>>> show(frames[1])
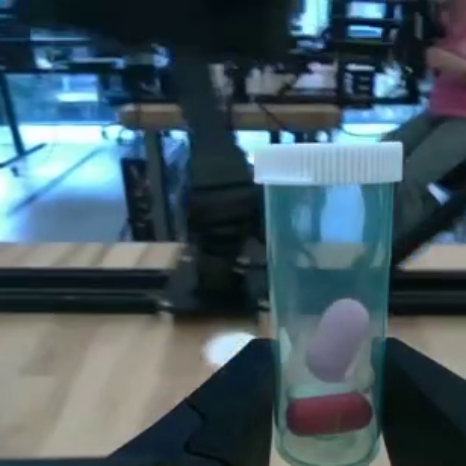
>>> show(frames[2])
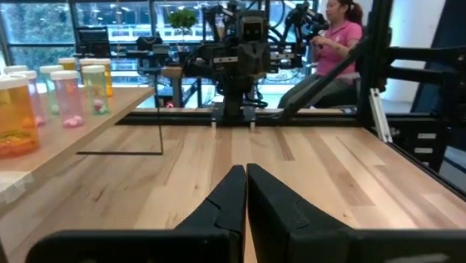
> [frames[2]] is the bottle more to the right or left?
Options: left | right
left
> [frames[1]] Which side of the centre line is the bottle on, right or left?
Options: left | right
right
